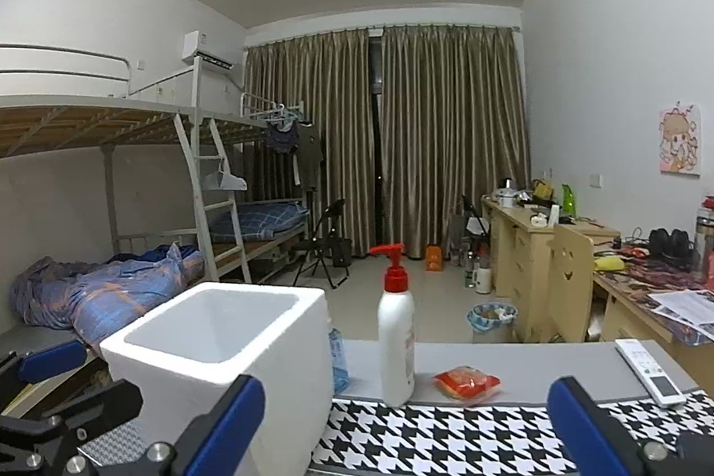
To widen the gap between the remote control at pixel (650,372) and the white pump bottle at pixel (397,330) by nudging only the white pump bottle at pixel (397,330), which side of the white pump bottle at pixel (397,330) do you touch, left or right, in the camera's view? right
From the viewpoint of someone looking back toward the camera, is the remote control at pixel (650,372) on their left or right? left
If someone blew on the red snack packet at pixel (467,383) from the side facing away from the middle of the photo, which way would it drift in the image, right or left? left
